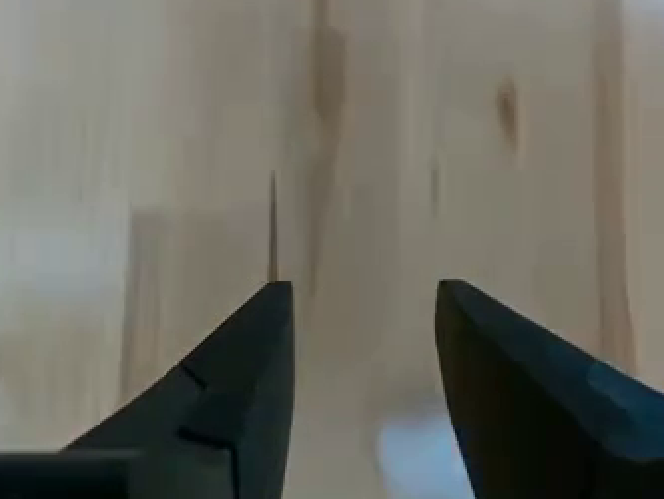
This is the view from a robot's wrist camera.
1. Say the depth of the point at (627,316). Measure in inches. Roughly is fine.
9
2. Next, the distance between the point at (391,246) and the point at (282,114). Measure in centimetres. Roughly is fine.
6
